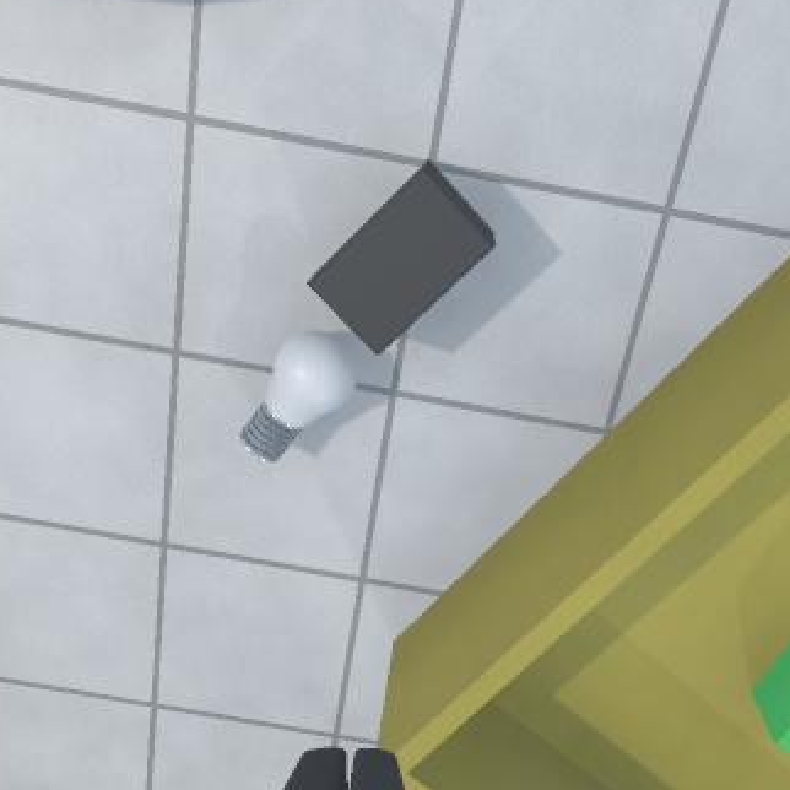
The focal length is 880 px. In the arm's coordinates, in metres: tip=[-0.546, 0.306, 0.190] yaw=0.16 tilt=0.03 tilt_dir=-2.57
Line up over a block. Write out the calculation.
Block: pixel (403, 258)
Spot straight below the gripper: (420, 401)
Error right in the picture ~ -0.002 m
Error up in the picture ~ 0.040 m
Picture right, in the arm's axes = (cos(yaw), sin(yaw)) = (cos(0.16), sin(0.16)) = (0.987, 0.159)
Picture up, in the arm's axes = (-sin(yaw), cos(yaw)) = (-0.159, 0.987)
Move = error right * picture right + error up * picture up = -0.002 * (0.987, 0.159) + 0.040 * (-0.159, 0.987) = (-0.008, 0.039) m
Goal = tip + move = (-0.546, 0.306) + (-0.008, 0.039) = (-0.554, 0.345) m
Length of the move = sqrt((-0.008)**2 + 0.039**2) = 0.040 m
Lined up before moving (within 0.02 m)? 0.040 >= 0.02, so no
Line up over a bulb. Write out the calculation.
Bulb: pixel (300, 391)
Spot straight below the gripper: (420, 401)
Error right in the picture ~ -0.027 m
Error up in the picture ~ 0.008 m
Picture right, in the arm's axes = (cos(yaw), sin(yaw)) = (cos(0.16), sin(0.16)) = (0.987, 0.159)
Picture up, in the arm's axes = (-sin(yaw), cos(yaw)) = (-0.159, 0.987)
Move = error right * picture right + error up * picture up = -0.027 * (0.987, 0.159) + 0.008 * (-0.159, 0.987) = (-0.028, 0.004) m
Goal = tip + move = (-0.546, 0.306) + (-0.028, 0.004) = (-0.574, 0.310) m
Length of the move = sqrt((-0.028)**2 + 0.004**2) = 0.028 m
Lined up before moving (within 0.02 m)? 0.028 >= 0.02, so no
